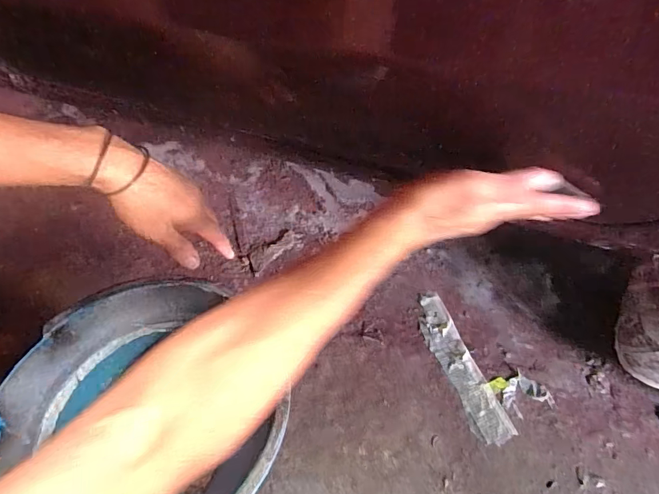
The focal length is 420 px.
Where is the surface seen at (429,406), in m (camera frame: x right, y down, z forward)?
(0.153, 0.243, 0.631)

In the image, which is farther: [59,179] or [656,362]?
[656,362]

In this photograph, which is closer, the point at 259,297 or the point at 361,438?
the point at 259,297

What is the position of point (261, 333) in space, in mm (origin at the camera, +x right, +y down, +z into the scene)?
(-47, 60, 295)

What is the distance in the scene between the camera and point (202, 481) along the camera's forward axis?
478 mm

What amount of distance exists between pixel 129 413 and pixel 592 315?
0.710 m

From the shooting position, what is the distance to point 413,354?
673 millimetres

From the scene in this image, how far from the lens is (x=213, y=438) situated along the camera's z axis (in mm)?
267

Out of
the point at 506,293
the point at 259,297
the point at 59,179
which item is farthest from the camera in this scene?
the point at 506,293

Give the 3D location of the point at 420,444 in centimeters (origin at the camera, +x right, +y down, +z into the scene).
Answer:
(13.1, 28.5, 59.8)

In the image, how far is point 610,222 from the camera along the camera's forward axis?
0.390 m

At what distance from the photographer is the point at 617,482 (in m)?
0.564

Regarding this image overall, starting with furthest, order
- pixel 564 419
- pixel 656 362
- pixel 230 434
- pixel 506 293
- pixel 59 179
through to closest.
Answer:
pixel 506 293 > pixel 564 419 > pixel 656 362 > pixel 59 179 > pixel 230 434

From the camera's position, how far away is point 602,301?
69.0 cm

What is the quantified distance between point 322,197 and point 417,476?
0.509 meters

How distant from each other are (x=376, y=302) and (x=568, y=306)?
1.100 feet

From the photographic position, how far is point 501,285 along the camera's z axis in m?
0.740

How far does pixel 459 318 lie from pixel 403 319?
0.321ft

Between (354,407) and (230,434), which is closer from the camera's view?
(230,434)

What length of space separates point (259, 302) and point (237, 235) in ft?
1.622

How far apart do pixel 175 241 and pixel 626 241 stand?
0.469 meters

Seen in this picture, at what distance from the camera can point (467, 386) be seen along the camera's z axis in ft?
2.114

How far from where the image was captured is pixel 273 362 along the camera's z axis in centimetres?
29.0
